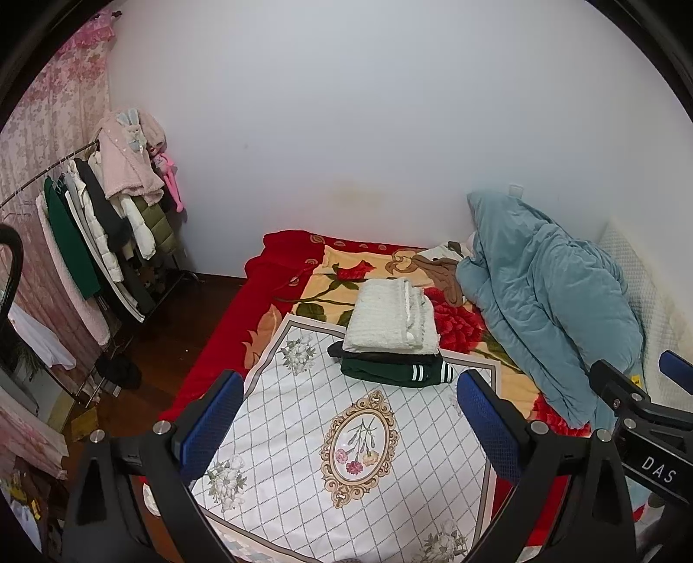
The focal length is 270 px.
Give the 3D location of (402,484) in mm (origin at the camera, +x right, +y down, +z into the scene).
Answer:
(139, 525, 567)

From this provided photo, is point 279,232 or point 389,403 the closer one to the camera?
point 389,403

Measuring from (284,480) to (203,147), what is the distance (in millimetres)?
1622

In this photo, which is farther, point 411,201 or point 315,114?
point 411,201

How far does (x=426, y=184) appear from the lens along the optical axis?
1.188m

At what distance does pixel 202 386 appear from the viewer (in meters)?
0.757

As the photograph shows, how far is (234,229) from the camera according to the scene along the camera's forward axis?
152.7 centimetres

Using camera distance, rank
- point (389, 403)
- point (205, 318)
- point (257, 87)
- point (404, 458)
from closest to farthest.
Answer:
point (404, 458) → point (389, 403) → point (257, 87) → point (205, 318)

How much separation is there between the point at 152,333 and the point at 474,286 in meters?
1.936

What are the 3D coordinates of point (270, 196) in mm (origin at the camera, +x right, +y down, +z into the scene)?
(-453, -528, 1359)

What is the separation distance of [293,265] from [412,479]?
104.5cm

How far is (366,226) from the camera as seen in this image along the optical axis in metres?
1.400

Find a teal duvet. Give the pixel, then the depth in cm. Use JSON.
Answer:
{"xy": [550, 299], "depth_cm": 75.8}

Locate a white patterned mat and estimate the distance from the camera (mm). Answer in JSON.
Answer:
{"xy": [329, 455], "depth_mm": 636}

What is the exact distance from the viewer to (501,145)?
966 mm

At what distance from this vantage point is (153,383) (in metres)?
1.145

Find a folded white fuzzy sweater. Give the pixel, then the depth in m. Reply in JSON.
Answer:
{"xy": [392, 316], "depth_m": 0.784}

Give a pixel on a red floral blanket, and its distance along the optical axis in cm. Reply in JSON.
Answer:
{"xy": [256, 299], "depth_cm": 108.2}

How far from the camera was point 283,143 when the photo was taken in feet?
3.781

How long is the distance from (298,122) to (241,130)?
12.94 inches

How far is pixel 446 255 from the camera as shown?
4.147 ft

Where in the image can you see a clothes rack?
(87, 225)
